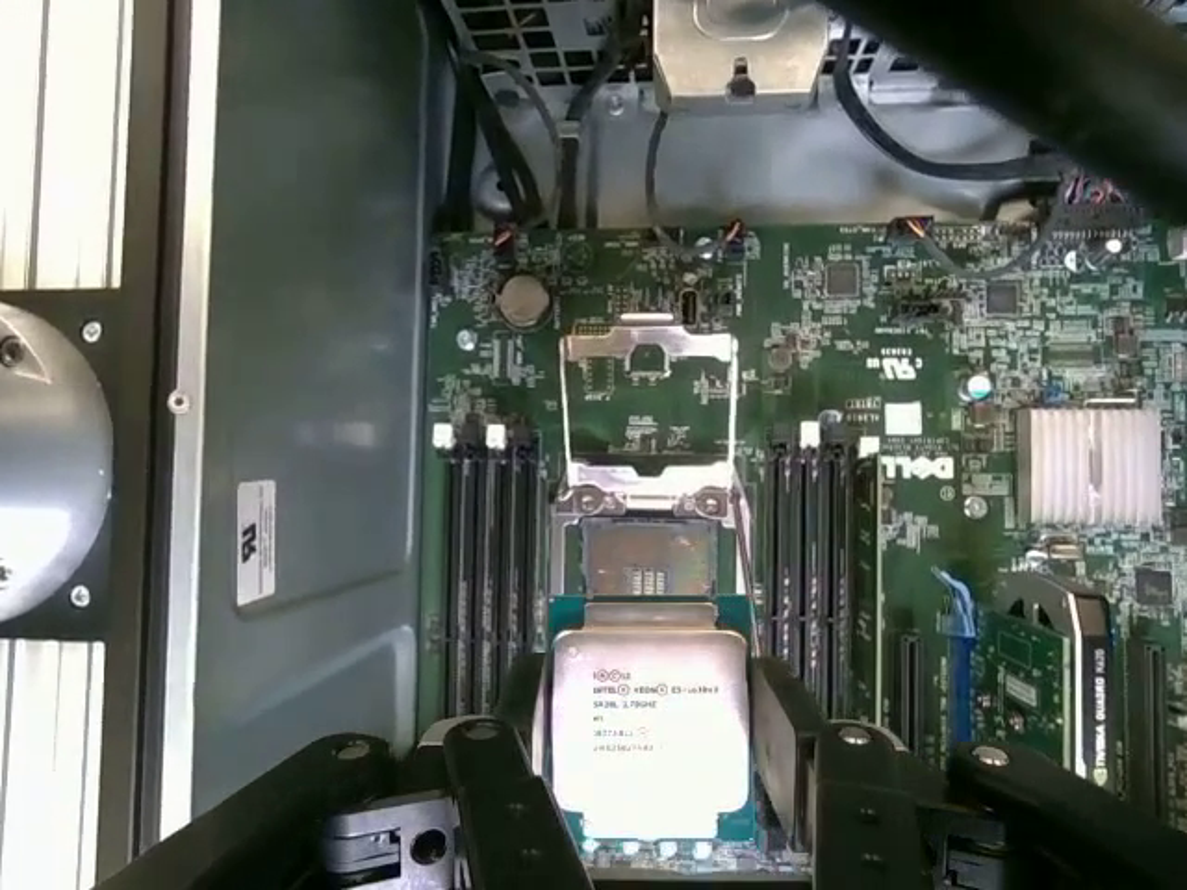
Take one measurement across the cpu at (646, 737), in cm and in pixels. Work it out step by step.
True size ≈ 5.0 cm
Endpoints: (642, 599), (650, 844)
Apparent size = sqrt((650 - 642)^2 + (844 - 599)^2) = 245 px
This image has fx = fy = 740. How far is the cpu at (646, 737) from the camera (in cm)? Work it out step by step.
Distance from the camera = focal length * true size / apparent size = 740 * 5.0 / 245 = 15.1 cm
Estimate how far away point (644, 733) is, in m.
0.15
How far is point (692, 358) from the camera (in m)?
0.28
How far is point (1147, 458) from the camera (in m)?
0.25
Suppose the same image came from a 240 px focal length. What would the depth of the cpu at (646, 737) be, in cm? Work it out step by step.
Distance from the camera = focal length * true size / apparent size = 240 * 5.0 / 245 = 4.9 cm
